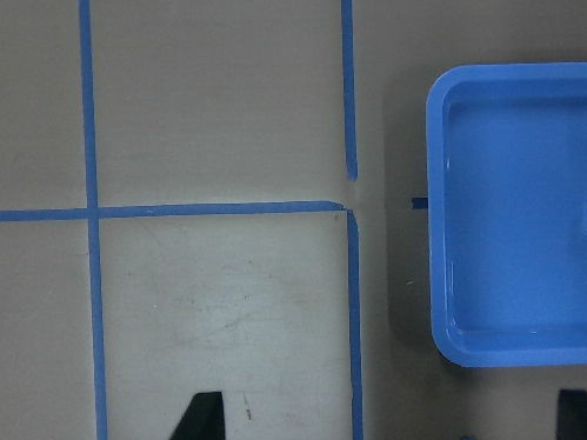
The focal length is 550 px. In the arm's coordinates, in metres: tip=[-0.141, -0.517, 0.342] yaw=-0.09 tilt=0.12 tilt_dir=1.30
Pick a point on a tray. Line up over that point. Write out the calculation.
Tray: at (501, 270)
Spot straight below the gripper: (360, 264)
Gap right in the picture ≈ 0.131 m
Gap up in the picture ≈ -0.008 m
Picture right, in the arm's axes = (cos(yaw), sin(yaw)) = (cos(-0.09), sin(-0.09)) = (0.996, -0.090)
Picture up, in the arm's axes = (-sin(yaw), cos(yaw)) = (0.090, 0.996)
Move = gap right · picture right + gap up · picture up = 0.131 · (0.996, -0.090) + (-0.008) · (0.090, 0.996) = (0.130, -0.020) m
Target = tip + move = (-0.141, -0.517) + (0.130, -0.020) = (-0.011, -0.537) m
Length of the move = √(0.130² + (-0.020)²) = 0.132 m
Lined up to begin with (within 0.02 m)? 0.132 ≥ 0.02, so no
